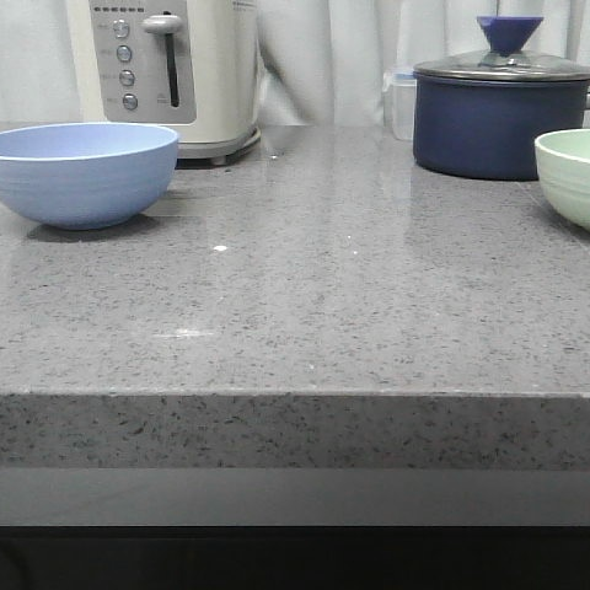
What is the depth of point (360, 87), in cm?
80.3
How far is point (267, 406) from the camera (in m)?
0.246
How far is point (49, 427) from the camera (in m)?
0.250
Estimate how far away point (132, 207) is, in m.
0.407
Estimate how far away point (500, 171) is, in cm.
53.9
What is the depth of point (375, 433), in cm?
25.1
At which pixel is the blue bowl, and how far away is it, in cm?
(71, 176), 37.1 cm
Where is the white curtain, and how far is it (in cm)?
(320, 62), 83.7 cm
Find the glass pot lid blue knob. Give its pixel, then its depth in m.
(509, 33), 0.551 m
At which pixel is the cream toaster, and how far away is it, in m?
(186, 69), 0.543 m
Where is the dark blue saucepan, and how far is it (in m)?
(468, 129), 0.533 m
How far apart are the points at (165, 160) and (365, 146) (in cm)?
46.4
